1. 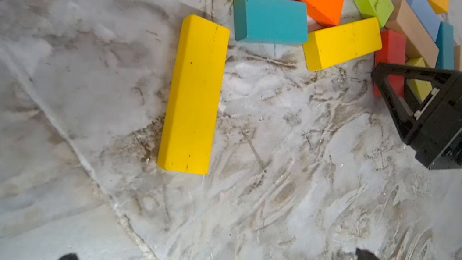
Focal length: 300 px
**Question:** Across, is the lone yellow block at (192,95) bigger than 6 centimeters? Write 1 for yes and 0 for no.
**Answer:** 0

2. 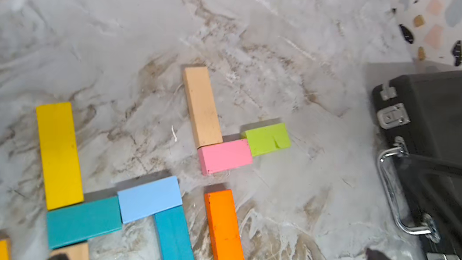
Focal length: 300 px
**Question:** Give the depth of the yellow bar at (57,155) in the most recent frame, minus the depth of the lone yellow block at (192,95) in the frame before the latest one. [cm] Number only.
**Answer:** 9.0

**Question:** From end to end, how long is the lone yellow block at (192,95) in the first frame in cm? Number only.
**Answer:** 9.1

